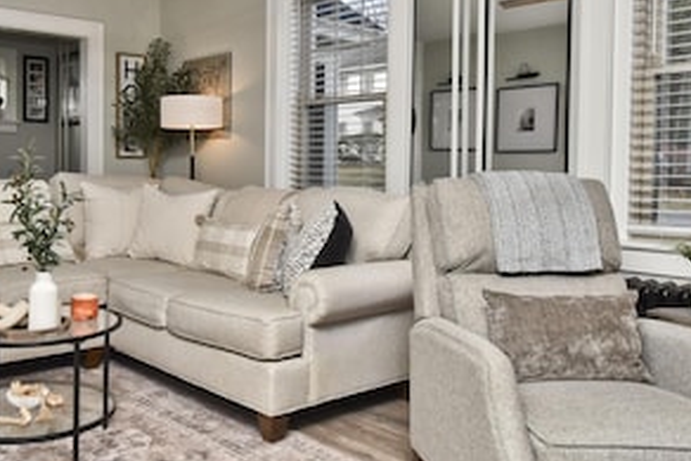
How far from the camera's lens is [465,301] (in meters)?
2.34

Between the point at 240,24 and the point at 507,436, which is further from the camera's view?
the point at 240,24

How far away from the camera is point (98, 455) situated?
8.09ft

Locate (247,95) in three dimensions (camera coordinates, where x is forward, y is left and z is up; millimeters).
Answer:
(4685, 698, 942)

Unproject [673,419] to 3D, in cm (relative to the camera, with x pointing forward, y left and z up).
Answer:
(185, -76, -44)

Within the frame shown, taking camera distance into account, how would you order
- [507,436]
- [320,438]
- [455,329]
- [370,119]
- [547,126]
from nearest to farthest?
[507,436] → [455,329] → [320,438] → [547,126] → [370,119]

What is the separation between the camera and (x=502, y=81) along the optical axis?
346 centimetres

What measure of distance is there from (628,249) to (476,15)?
1.30 metres

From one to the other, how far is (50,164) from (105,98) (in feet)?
9.18

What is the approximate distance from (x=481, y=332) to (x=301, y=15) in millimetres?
2837

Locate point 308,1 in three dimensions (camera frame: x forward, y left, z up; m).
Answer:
(4.39, 0.25, 1.49)

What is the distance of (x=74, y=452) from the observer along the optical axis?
88.7 inches

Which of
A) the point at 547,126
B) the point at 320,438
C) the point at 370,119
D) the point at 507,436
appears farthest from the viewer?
the point at 370,119

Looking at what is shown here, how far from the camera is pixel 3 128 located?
6.96 m

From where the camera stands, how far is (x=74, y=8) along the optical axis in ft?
15.7

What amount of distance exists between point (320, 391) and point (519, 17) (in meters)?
1.96

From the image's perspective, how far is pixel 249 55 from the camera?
183 inches

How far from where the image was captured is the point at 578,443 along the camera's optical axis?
175cm

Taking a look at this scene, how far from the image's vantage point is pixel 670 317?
7.86 ft

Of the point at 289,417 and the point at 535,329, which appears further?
the point at 289,417

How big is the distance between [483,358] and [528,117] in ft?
5.98

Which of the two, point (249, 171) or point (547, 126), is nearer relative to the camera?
point (547, 126)

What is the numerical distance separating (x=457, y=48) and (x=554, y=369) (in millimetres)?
1925
